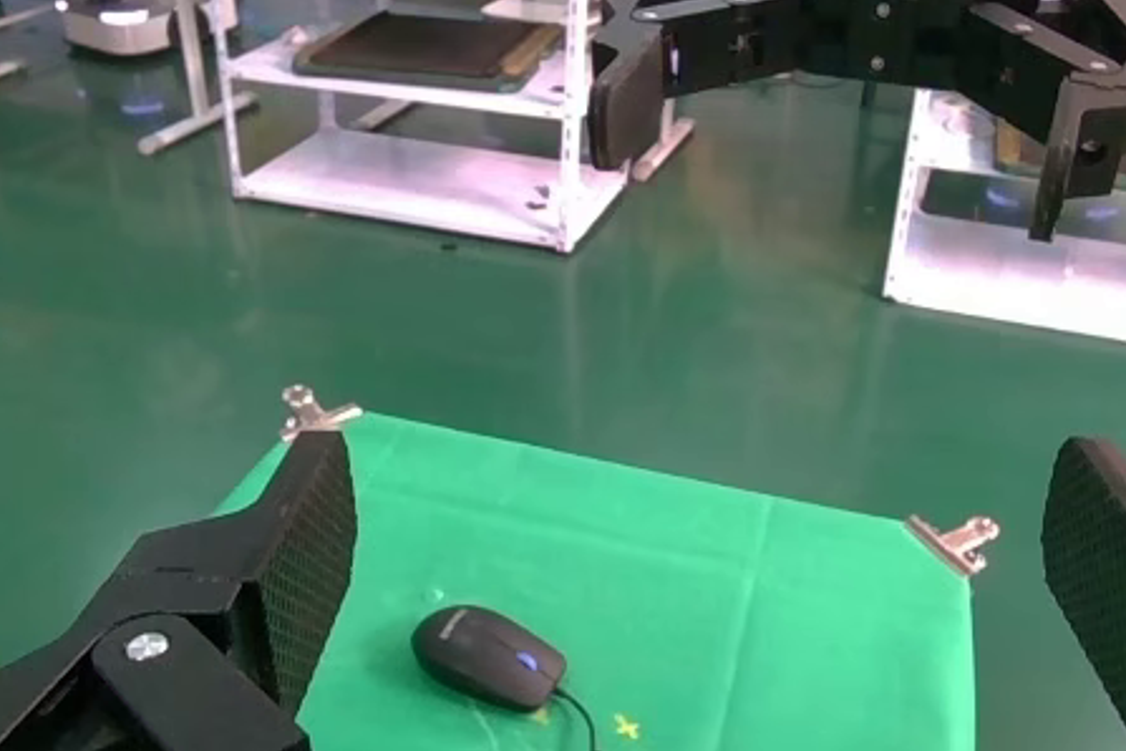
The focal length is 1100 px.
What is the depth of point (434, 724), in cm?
69.0
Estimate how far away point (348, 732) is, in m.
0.681
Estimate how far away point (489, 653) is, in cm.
69.8
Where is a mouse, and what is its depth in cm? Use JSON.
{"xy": [477, 651], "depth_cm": 69.9}
